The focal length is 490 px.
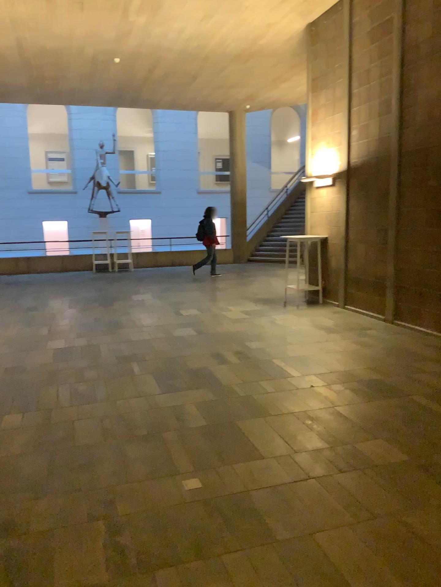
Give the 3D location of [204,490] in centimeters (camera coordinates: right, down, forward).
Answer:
(-8, 114, 273)

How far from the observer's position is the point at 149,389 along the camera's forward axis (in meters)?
4.33

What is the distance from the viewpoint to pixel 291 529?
93.6 inches

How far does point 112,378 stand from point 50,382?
1.83 feet

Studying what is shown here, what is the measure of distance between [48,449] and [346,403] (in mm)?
2277

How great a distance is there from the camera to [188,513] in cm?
252

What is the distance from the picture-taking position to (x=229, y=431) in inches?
137

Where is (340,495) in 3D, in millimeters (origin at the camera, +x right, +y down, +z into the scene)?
(657, 1139, 2658)

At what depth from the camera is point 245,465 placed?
3.00 m

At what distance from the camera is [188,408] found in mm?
3912

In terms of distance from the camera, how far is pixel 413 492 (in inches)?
104

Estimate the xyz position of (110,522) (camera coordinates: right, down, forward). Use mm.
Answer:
(-554, 1198, 2469)

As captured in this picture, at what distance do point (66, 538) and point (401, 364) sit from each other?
11.7ft

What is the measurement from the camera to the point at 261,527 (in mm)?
2398

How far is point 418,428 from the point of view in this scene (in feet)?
11.2

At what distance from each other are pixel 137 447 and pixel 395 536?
168 centimetres
